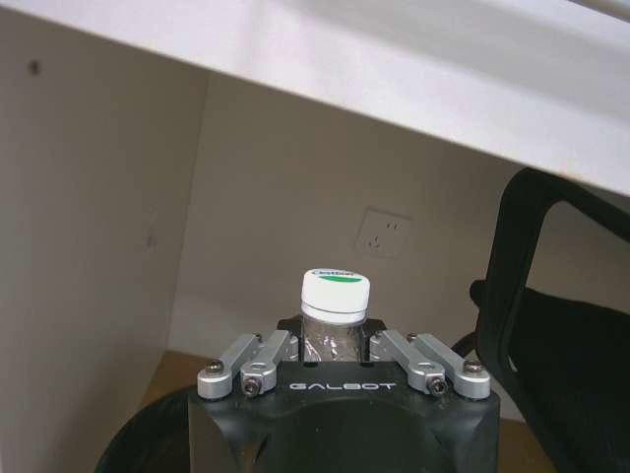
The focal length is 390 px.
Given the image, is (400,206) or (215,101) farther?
(400,206)

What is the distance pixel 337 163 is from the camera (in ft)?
2.059

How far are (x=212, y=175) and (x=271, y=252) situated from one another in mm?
163

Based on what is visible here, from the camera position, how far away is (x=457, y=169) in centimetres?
65.3

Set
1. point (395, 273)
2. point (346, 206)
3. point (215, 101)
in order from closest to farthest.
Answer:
point (215, 101) → point (346, 206) → point (395, 273)

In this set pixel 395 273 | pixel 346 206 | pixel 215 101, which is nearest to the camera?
pixel 215 101

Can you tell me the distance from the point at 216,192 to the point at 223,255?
0.113m

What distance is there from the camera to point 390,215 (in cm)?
66.1

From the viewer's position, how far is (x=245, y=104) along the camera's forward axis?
585mm

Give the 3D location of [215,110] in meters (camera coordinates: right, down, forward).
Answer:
(-0.146, -0.195, 0.585)

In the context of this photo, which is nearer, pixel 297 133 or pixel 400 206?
pixel 297 133

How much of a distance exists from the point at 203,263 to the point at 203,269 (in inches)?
0.46

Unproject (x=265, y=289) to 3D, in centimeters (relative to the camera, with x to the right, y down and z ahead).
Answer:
(-8.3, 9.0, 69.8)

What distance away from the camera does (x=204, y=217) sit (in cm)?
64.2

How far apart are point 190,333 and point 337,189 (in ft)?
1.249

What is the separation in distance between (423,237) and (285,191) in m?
0.258

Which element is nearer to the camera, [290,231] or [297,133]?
[297,133]

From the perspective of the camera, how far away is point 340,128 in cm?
61.0

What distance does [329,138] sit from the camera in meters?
0.614

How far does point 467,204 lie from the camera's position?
67.2 centimetres

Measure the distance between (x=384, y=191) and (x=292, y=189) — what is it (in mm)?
153

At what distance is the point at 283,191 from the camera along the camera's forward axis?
635 millimetres

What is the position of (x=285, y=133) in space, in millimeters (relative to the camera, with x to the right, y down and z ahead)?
(-39, -166, 604)
